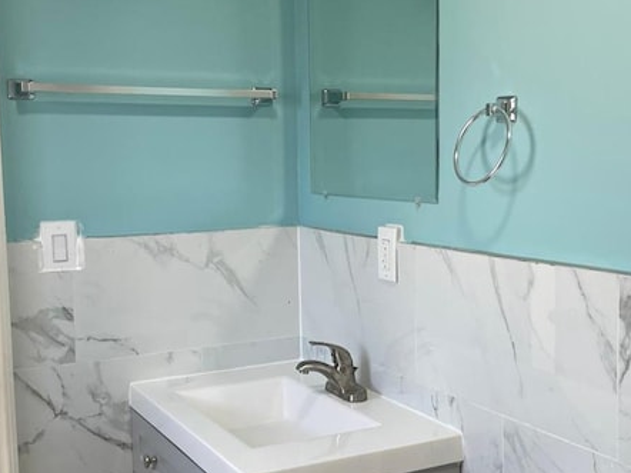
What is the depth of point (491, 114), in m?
1.685
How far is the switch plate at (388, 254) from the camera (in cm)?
202.5
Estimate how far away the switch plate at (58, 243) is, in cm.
215.6
